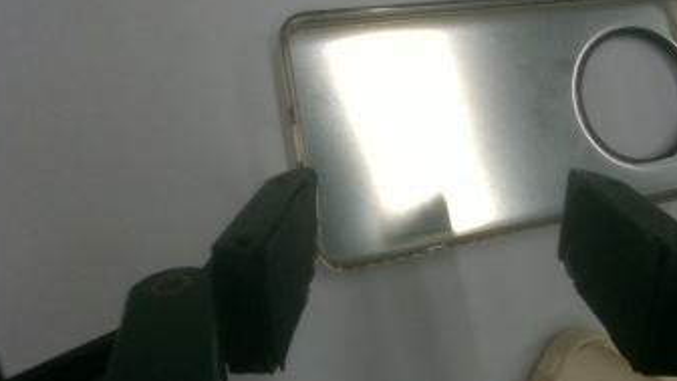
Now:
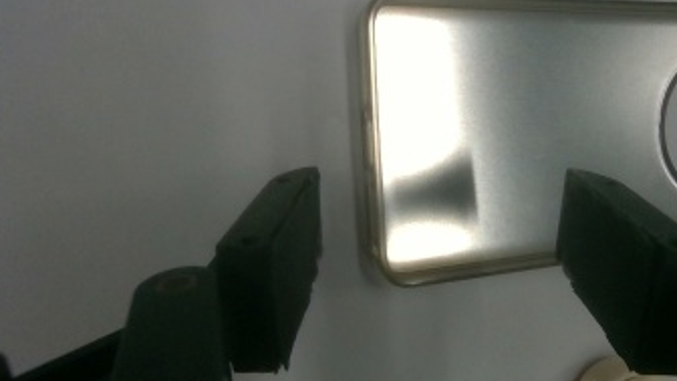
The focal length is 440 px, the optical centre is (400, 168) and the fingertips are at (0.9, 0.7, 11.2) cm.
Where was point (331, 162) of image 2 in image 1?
[270, 163]
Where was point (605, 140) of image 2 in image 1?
[526, 120]
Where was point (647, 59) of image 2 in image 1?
[553, 46]
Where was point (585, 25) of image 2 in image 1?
[489, 22]
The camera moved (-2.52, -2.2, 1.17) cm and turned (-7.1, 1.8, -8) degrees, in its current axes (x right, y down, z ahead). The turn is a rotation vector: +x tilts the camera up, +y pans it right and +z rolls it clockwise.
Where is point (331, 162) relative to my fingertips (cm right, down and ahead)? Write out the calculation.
Same point in image 1: (270, 163)
Lens distortion: small
Corrected for the turn = (270, 163) rotated by (7.1, -1.8, 8) degrees = (259, 88)
Parallax in y = 88 - 162 = -74 px
Pixels from centre = 88 - 168 = -80 px
Depth = (focal length × move down - pixels from centre × move ahead) / parallax = (440 × (-2.2) - (-80) × 1.17) / (-74) = (-968 - (-93.6)) / (-74) = -874.4 / (-74) = 11.8 cm
Right of the camera = (x - centre x) × depth / focal length = (331 - 400) × 11.8 / 440 = -1.9 cm
Down from the camera = (y - centre y) × depth / focal length = (162 - 168) × 11.8 / 440 = -0.2 cm
From the fingertips = (right, down, depth) - fingertips = (-1.9, -0.2, 11.8) - (0.9, 0.7, 11.2) = (-2.8, -0.9, 0.6) cm
Is that point where the fingertips would close? maybe
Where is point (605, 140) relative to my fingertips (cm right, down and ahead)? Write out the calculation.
Same point in image 1: (526, 120)
Lens distortion: small
Corrected for the turn = (526, 120) rotated by (7.1, -1.8, 8) degrees = (523, 82)
Parallax in x = 523 - 605 = -82 px
Pixels from centre = 523 - 400 = 123 px
Depth = (focal length × move right - pixels from centre × move ahead) / parallax = (440 × (-2.52) - 123 × 1.17) / (-82) = (-1108.8 - 143.91) / (-82) = -1252.71 / (-82) = 15.3 cm
Right of the camera = (x - centre x) × depth / focal length = (605 - 400) × 15.3 / 440 = 7.1 cm
Down from the camera = (y - centre y) × depth / focal length = (140 - 168) × 15.3 / 440 = -1.0 cm
From the fingertips = (right, down, depth) - fingertips = (7.1, -1.0, 15.3) - (0.9, 0.7, 11.2) = (6.2, -1.7, 4.1) cm
Is that point where the fingertips would close? no
